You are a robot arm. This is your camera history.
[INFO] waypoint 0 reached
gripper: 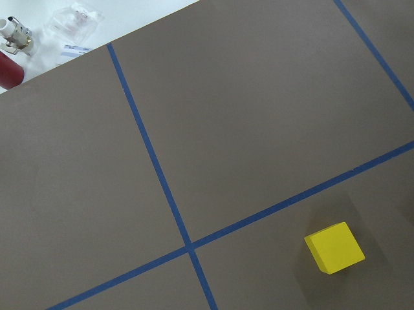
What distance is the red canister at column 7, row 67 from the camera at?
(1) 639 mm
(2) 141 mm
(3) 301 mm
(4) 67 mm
(1)

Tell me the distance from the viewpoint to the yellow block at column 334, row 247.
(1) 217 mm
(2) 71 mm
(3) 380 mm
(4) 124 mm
(3)

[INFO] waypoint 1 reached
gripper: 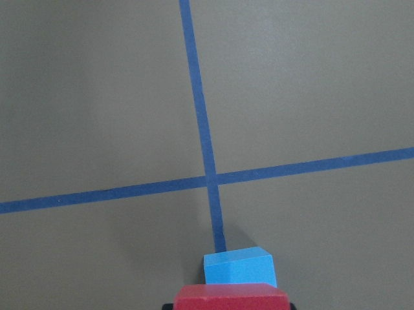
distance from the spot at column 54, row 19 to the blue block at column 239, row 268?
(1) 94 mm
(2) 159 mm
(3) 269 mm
(3)

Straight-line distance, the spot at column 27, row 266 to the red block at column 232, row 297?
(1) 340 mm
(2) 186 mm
(2)

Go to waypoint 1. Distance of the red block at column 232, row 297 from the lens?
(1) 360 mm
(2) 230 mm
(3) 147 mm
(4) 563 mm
(3)

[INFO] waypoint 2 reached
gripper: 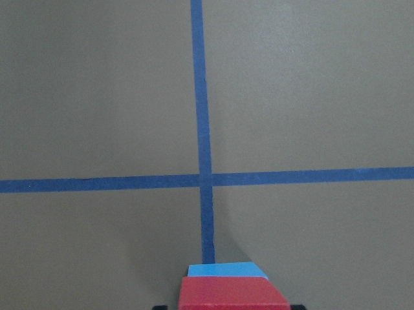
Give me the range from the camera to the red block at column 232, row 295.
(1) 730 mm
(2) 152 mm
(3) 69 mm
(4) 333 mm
(2)

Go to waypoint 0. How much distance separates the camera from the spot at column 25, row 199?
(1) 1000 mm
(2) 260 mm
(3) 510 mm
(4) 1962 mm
(3)

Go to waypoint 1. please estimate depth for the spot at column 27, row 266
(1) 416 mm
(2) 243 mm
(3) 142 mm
(2)

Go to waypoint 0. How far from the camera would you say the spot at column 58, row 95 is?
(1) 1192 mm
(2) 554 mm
(2)

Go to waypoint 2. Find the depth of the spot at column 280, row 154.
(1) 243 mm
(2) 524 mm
(1)

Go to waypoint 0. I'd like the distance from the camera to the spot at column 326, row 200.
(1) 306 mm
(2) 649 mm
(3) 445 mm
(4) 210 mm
(3)

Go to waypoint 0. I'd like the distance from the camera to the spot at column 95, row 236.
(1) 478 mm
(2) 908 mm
(1)

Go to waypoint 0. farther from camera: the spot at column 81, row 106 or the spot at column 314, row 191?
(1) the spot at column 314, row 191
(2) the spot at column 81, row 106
(2)

